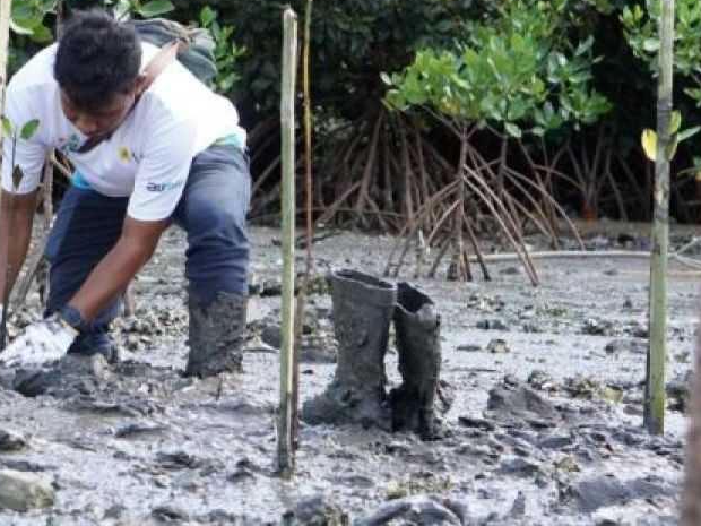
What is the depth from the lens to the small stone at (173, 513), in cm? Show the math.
Opposite edges: (150, 514), (189, 514)
Physical size across the line of sight: about 7.9 cm
Apparent size = 189 - 150 = 39 px
Focal length: about 3510 px
Depth = focal length * physical size / apparent size = 3510 * 7.9 / 39 = 711.0 cm
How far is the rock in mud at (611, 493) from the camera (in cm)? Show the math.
Opposite edges: (566, 498), (663, 479)
Physical size across the line of sight: about 20.9 cm
Apparent size = sqrt((663 - 566)^2 + (498 - 479)^2) = 99 px
Depth = focal length * physical size / apparent size = 3510 * 20.9 / 99 = 741.0 cm
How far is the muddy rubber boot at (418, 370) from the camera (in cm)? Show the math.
Opposite edges: (420, 290), (412, 432)
Physical size across the line of sight: about 35.2 cm
Apparent size = sqrt((420 - 412)^2 + (432 - 290)^2) = 142 px
Depth = focal length * physical size / apparent size = 3510 * 35.2 / 142 = 870.1 cm
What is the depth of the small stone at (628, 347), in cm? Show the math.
Opposite edges: (605, 345), (647, 346)
Physical size across the line of sight: about 14.7 cm
Apparent size = sqrt((647 - 605)^2 + (346 - 345)^2) = 42 px
Depth = focal length * physical size / apparent size = 3510 * 14.7 / 42 = 1228.5 cm
